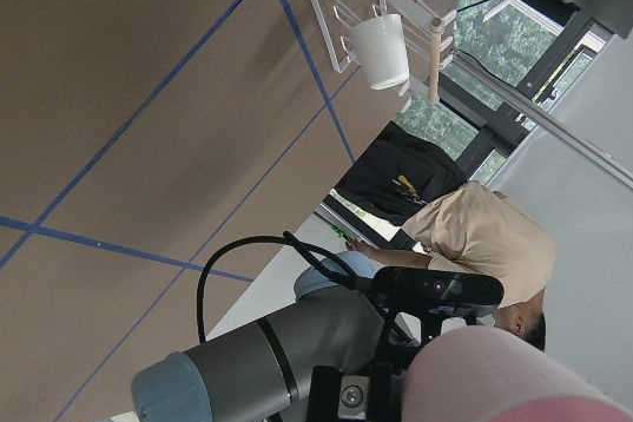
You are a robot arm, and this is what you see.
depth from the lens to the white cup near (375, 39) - 71.7 centimeters
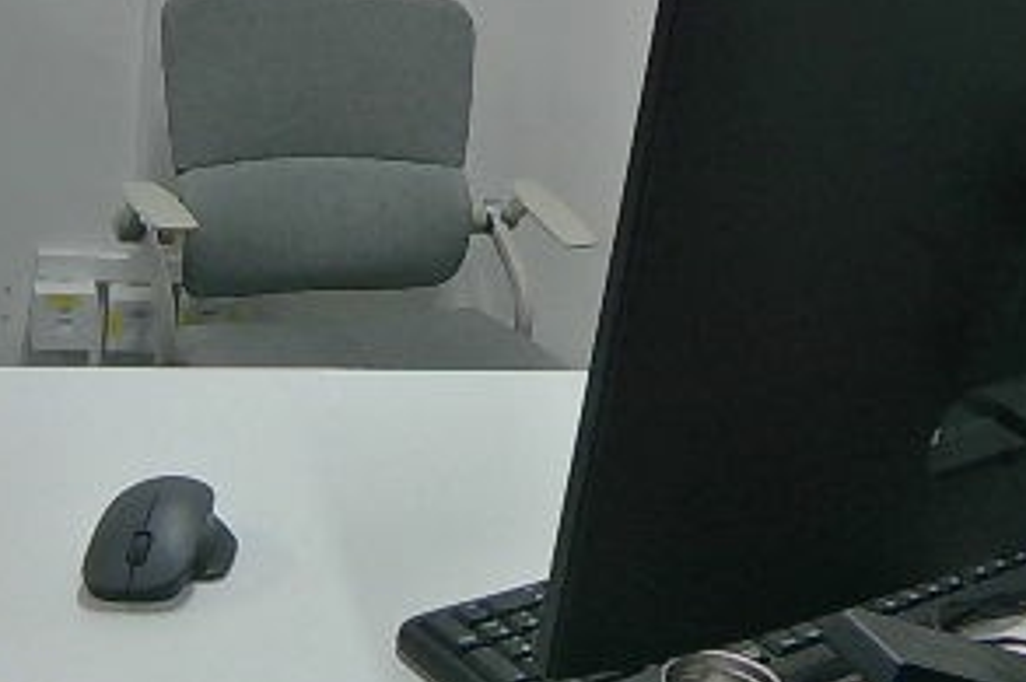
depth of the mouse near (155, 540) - 85.8 centimeters
